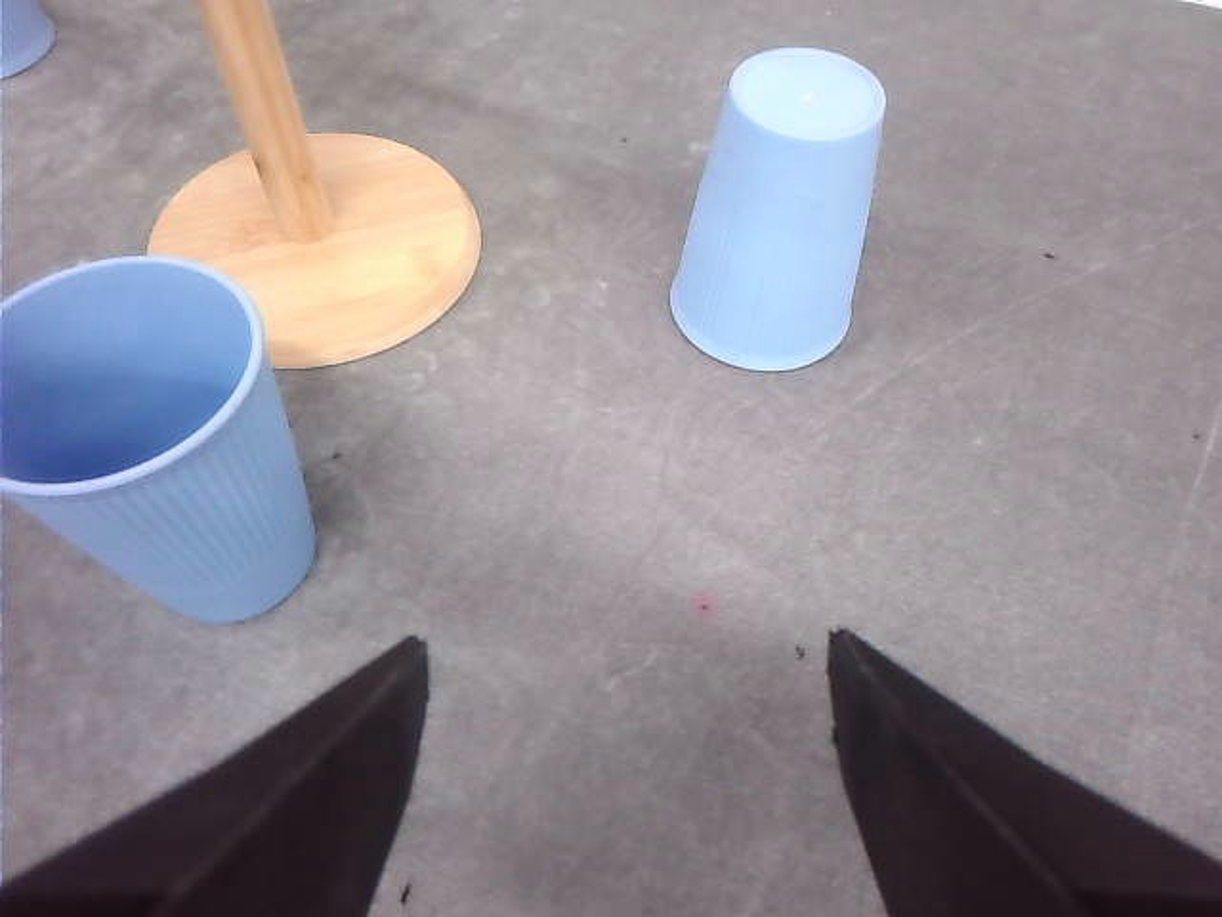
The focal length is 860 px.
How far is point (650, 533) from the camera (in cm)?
32.9
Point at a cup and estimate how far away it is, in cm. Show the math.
Pixel: (146, 440)
Edge pixels: (99, 263), (181, 612)
Size in pixels = √((181 - 99)² + (612 - 263)²) = 359 px
Physical size ≈ 11.2 cm
Distance = focal length × physical size / size in pixels = 860 × 11.2 / 359 = 26.8 cm
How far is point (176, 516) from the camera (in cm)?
23.5
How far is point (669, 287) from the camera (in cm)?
40.5
